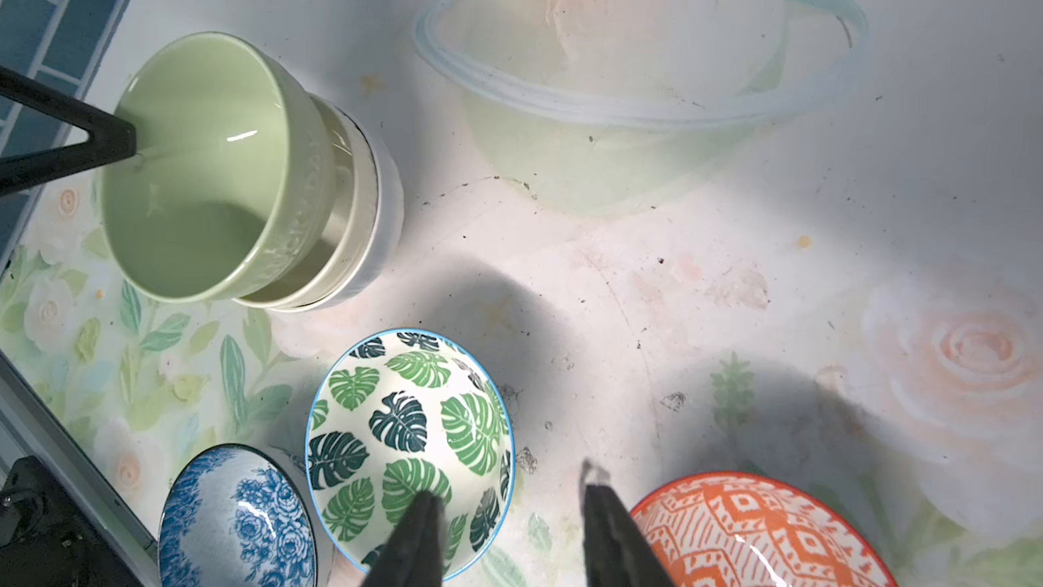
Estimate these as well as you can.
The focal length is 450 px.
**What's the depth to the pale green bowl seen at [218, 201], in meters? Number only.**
0.235

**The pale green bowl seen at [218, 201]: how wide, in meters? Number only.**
0.109

